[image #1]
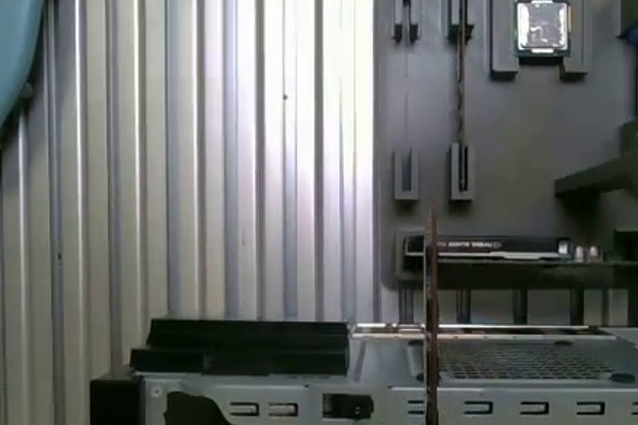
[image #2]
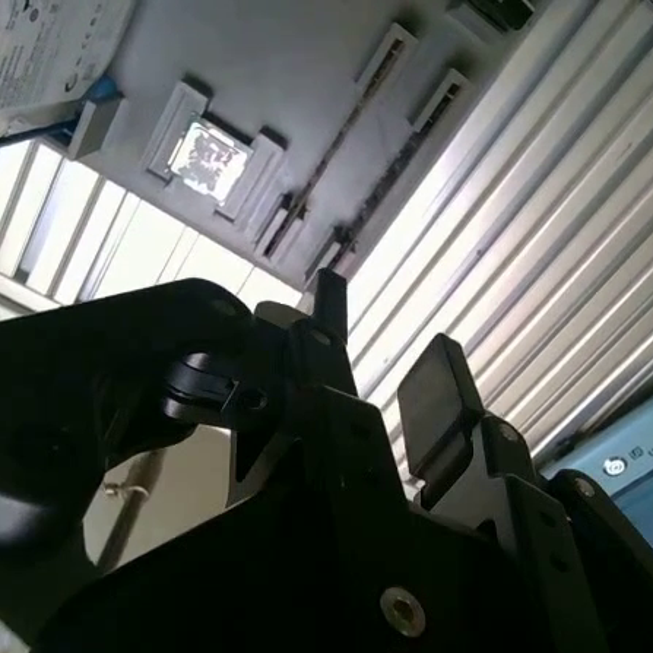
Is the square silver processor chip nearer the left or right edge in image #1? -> Right
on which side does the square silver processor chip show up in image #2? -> Left
